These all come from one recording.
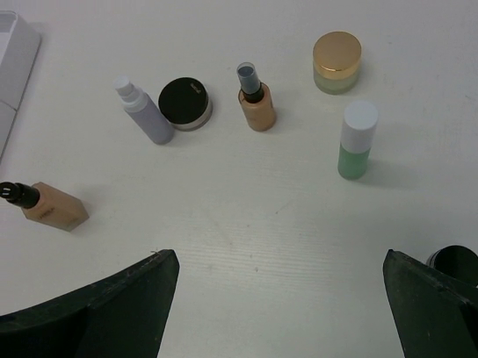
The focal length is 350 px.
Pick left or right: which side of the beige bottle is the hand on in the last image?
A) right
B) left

A

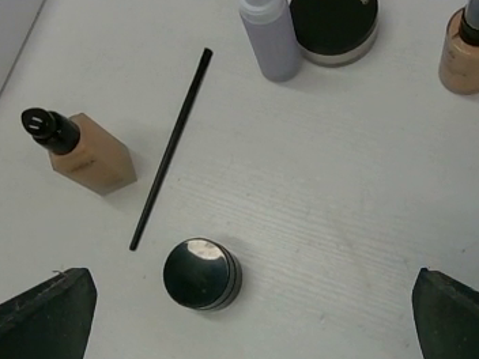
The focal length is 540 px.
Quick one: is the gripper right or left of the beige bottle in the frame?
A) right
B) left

A

